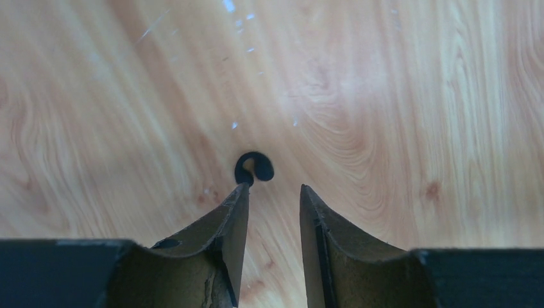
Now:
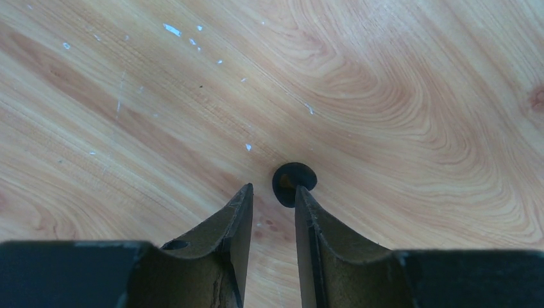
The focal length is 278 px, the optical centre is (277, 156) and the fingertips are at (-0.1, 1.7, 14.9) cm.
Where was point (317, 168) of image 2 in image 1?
[276, 168]
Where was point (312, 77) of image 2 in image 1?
[309, 99]
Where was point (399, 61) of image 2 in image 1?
[368, 122]
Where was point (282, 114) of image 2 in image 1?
[274, 114]
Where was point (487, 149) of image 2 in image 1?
[390, 209]
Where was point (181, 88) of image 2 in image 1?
[208, 51]
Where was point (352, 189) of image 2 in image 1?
[292, 196]
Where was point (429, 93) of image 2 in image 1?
[375, 153]
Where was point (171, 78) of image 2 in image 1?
[205, 39]
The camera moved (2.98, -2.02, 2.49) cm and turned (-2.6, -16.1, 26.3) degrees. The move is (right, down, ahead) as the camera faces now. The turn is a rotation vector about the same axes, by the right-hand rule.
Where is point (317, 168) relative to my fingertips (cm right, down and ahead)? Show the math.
Match in image 1: (276, 168)
Lens distortion: small
Without the rotation = (276, 168) rotated by (2.6, 16.1, -26.3) degrees = (356, 137)
Parallax in x = 356 - 317 = 39 px
Pixels from centre = 356 - 277 = 79 px
Depth = (focal length * move right - pixels from centre * move ahead) / parallax = (278 * 2.98 - 79 * 2.49) / 39 = (828.44 - 196.71) / 39 = 631.73 / 39 = 16.2 cm
Right of the camera = (x - centre x) * depth / focal length = (317 - 277) * 16.2 / 278 = 2.3 cm
Down from the camera = (y - centre y) * depth / focal length = (168 - 156) * 16.2 / 278 = 0.7 cm
Offset = (right, down, depth) - fingertips = (2.3, 0.7, 16.2) - (-0.1, 1.7, 14.9) = (2.4, -1.0, 1.3) cm
Would the fingertips close on that exact spot? no
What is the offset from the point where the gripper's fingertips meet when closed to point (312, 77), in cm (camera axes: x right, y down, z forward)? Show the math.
Match in image 1: (309, 99)
Lens distortion: small
Without the rotation = (309, 99) rotated by (2.6, 16.1, -26.3) degrees = (356, 55)
Parallax in x = 356 - 312 = 44 px
Pixels from centre = 356 - 277 = 79 px
Depth = (focal length * move right - pixels from centre * move ahead) / parallax = (278 * 2.98 - 79 * 2.49) / 44 = (828.44 - 196.71) / 44 = 631.73 / 44 = 14.4 cm
Right of the camera = (x - centre x) * depth / focal length = (312 - 277) * 14.4 / 278 = 1.8 cm
Down from the camera = (y - centre y) * depth / focal length = (77 - 156) * 14.4 / 278 = -4.1 cm
Offset = (right, down, depth) - fingertips = (1.8, -4.1, 14.4) - (-0.1, 1.7, 14.9) = (1.9, -5.8, -0.5) cm
Would the fingertips close on that exact spot? no
